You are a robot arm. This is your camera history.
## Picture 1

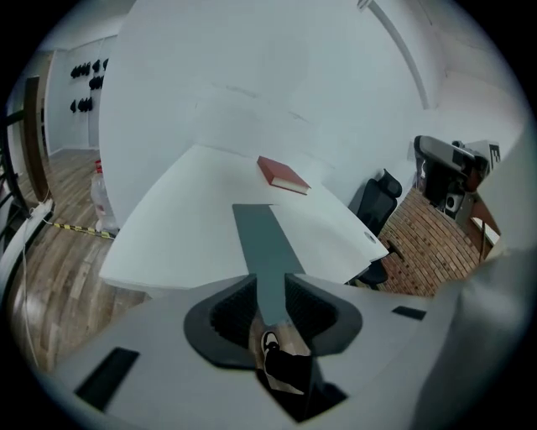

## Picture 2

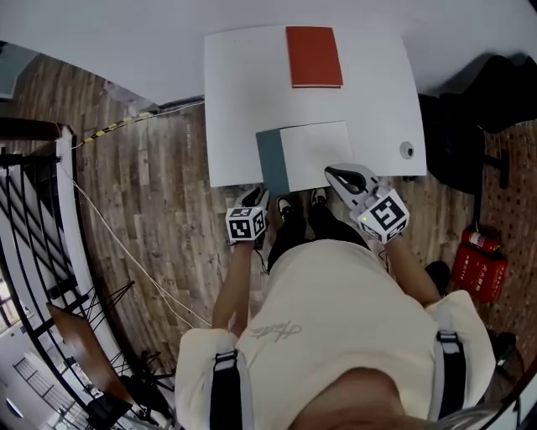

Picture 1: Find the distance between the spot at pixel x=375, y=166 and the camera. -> Somewhere near 0.849 m.
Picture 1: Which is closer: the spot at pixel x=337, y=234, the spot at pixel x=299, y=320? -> The spot at pixel x=299, y=320 is the nearer one.
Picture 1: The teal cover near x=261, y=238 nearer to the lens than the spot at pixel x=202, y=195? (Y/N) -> Y
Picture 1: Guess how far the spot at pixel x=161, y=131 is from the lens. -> Somewhere near 0.395 m.
